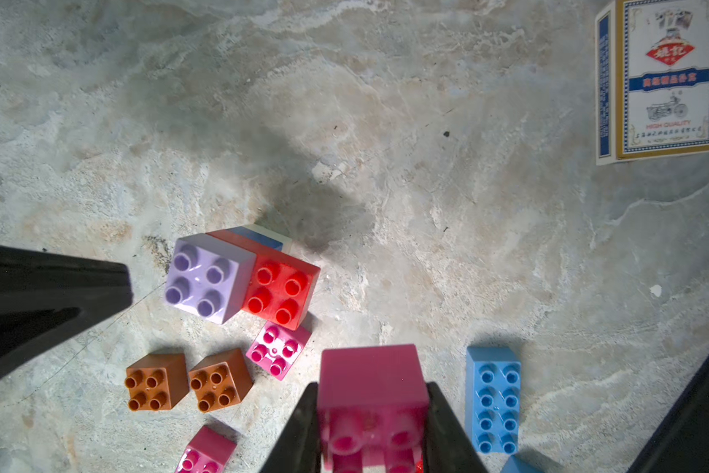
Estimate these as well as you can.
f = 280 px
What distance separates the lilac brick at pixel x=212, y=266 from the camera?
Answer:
About 130 mm.
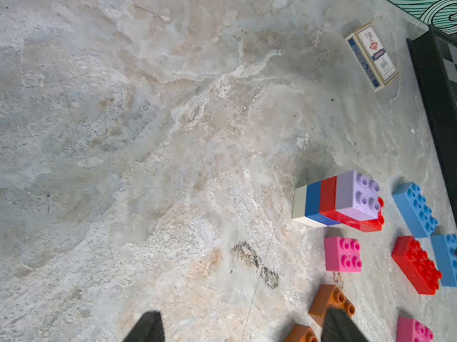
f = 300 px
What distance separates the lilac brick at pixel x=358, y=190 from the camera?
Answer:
About 260 mm.
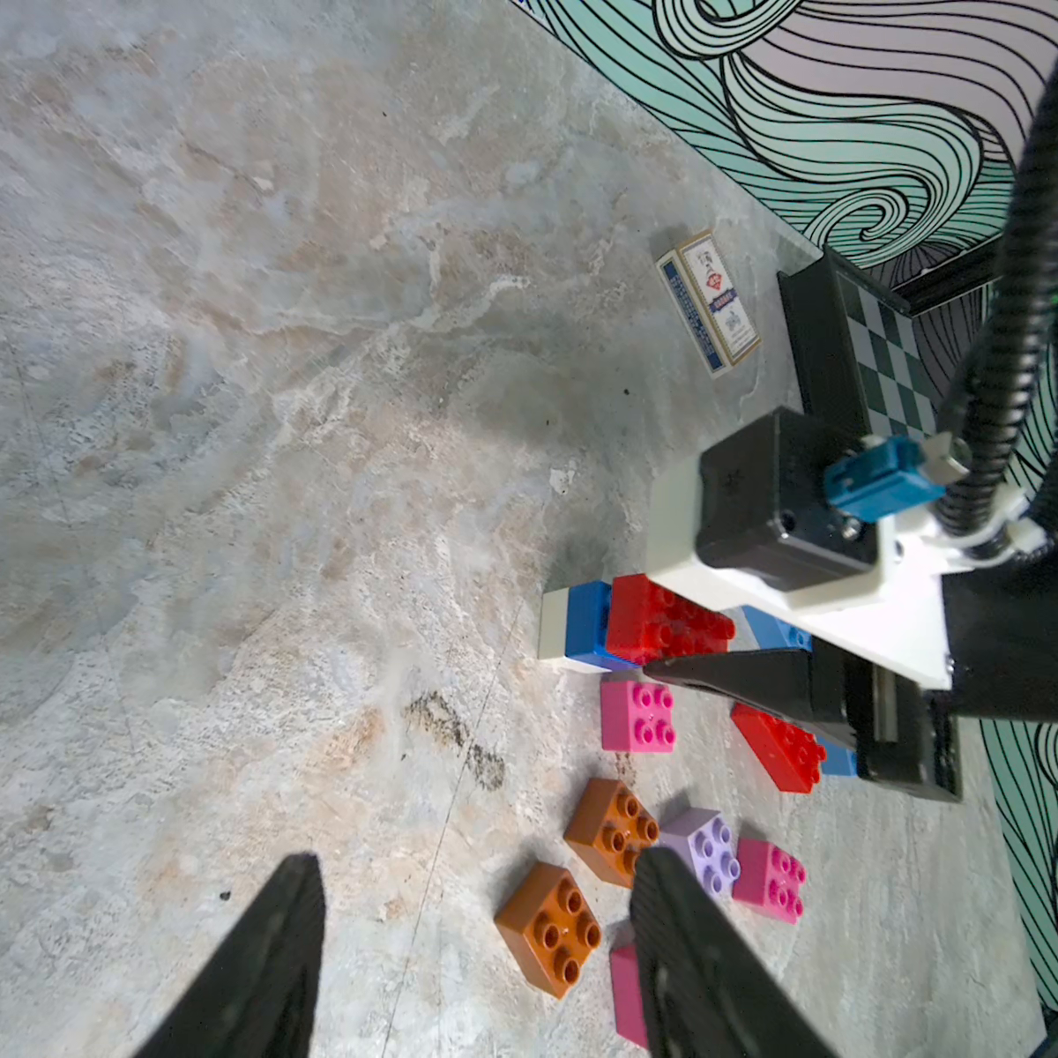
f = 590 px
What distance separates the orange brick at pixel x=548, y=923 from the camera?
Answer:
About 237 mm.
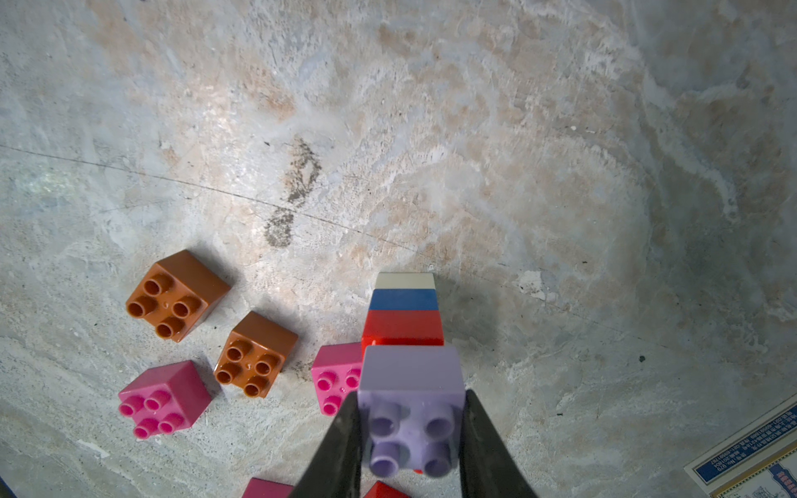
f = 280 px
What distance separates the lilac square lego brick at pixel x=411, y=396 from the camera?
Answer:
About 81 mm.
